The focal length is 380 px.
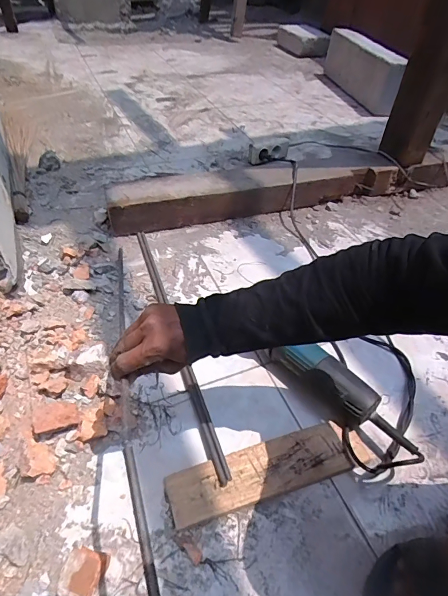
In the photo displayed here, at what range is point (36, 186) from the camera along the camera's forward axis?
1047 millimetres

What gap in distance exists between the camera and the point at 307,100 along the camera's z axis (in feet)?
5.44

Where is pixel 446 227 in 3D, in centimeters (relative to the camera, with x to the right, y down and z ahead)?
(59.0, -18.8, 101.0)

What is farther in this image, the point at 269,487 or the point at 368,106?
the point at 368,106

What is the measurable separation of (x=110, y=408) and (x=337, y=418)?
0.35 meters

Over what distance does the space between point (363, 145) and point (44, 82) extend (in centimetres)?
135.2

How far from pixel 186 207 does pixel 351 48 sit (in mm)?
1404

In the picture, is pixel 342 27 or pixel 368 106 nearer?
pixel 368 106

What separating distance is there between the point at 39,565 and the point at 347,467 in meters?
0.41

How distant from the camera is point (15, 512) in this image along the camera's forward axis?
0.51 meters

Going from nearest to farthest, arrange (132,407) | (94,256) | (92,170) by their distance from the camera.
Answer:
(132,407), (94,256), (92,170)

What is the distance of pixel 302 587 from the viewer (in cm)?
46.0

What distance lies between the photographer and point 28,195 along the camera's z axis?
1002 millimetres

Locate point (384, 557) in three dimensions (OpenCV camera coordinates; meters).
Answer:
(0.195, 0.315, 0.468)

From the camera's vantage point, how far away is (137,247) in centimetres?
89.1

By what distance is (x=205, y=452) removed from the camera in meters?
0.56

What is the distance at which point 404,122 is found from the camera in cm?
108.6

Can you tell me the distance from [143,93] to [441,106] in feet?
3.75

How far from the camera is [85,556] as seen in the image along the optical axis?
444 mm

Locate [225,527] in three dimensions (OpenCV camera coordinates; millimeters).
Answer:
(2, 297, 502)

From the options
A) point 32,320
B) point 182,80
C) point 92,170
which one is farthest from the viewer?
point 182,80

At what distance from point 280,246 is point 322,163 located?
306 mm

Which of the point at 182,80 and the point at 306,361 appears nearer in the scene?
the point at 306,361
